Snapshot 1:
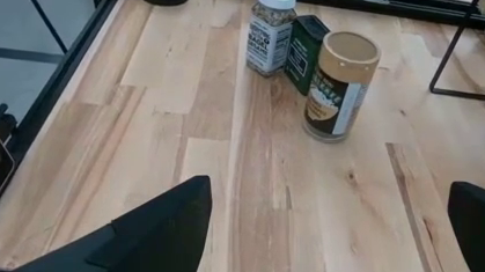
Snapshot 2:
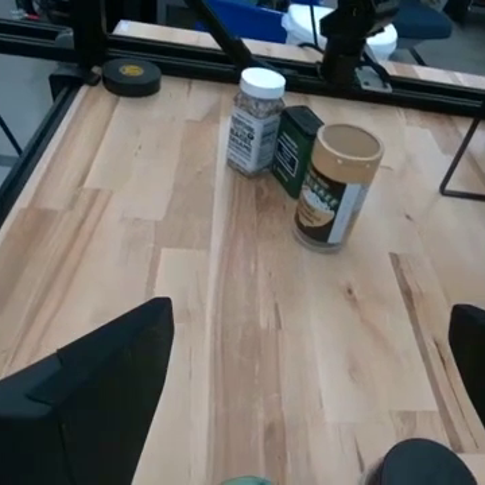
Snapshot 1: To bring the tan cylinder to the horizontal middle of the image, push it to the left.
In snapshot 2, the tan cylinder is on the right.
